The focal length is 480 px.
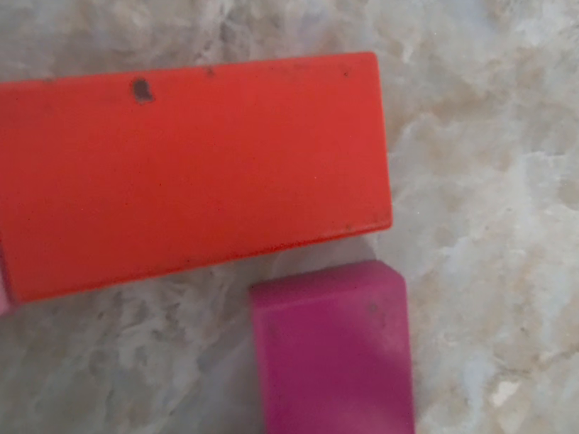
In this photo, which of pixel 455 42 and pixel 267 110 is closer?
pixel 267 110

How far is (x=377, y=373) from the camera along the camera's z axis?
0.299 feet

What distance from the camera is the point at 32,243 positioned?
77 millimetres

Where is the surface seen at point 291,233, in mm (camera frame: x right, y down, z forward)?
(1, 3, 83)

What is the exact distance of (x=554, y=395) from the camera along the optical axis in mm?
120

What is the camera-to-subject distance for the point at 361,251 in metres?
0.10

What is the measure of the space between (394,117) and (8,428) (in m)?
0.09

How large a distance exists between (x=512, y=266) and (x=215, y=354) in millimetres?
71

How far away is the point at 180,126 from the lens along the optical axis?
77mm

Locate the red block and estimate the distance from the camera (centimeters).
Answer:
(182, 170), 7.8 centimeters

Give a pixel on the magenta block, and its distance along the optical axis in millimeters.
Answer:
[332, 354], 89 millimeters

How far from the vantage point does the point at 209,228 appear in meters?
0.08

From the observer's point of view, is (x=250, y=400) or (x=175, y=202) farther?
(x=250, y=400)

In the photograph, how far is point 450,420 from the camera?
11.4cm

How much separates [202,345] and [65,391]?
0.03 metres

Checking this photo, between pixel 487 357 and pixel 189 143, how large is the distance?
86 millimetres

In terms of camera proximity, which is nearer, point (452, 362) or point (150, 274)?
point (150, 274)

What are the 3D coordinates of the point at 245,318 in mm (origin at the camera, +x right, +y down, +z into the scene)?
(-8, 19, 100)

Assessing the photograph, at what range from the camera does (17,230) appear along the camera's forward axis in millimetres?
76
